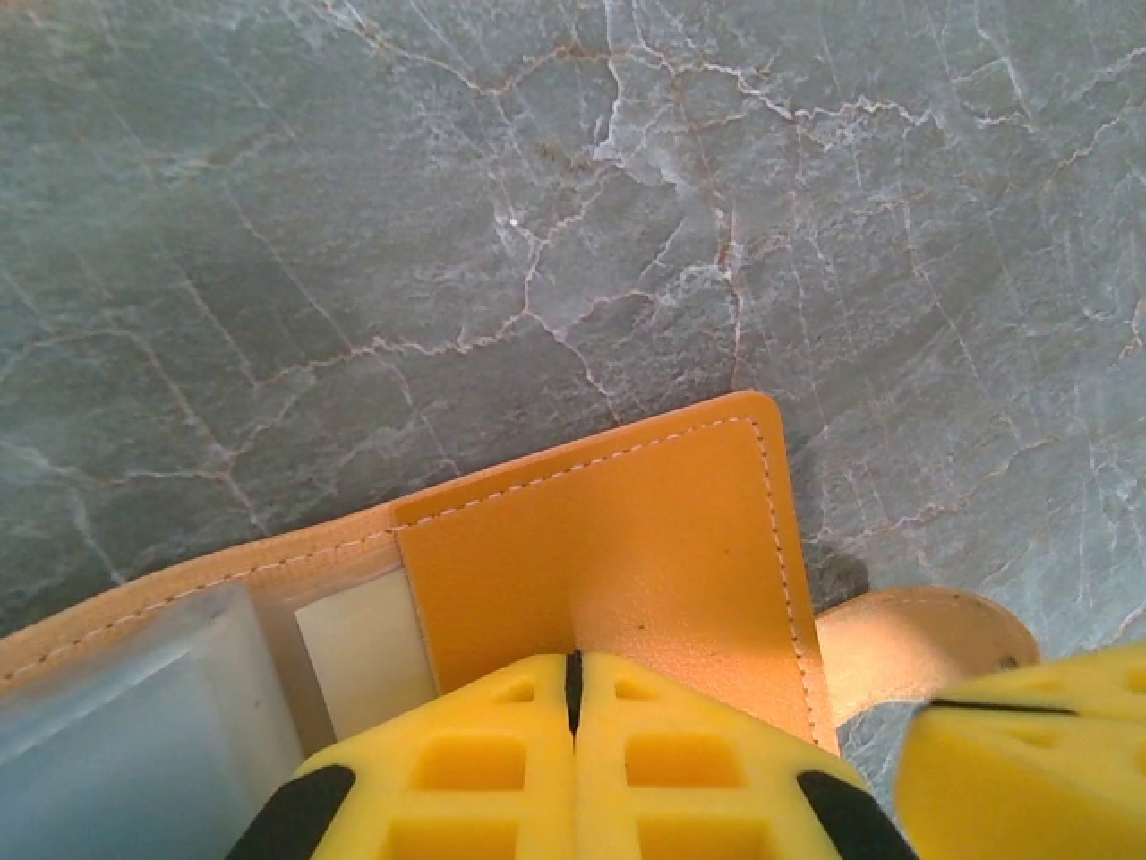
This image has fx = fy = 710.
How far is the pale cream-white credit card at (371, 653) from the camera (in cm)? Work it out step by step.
True size ~ 1.3 cm
Edge pixels: (315, 672), (422, 636)
Size in pixels = sqrt((422 - 315)**2 + (672 - 636)**2) = 113 px
Distance from the camera = focal length * true size / size in pixels = 710 * 1.3 / 113 = 8.2 cm
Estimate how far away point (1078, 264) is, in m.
0.140
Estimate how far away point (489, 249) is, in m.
0.088
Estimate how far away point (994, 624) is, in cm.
12.2
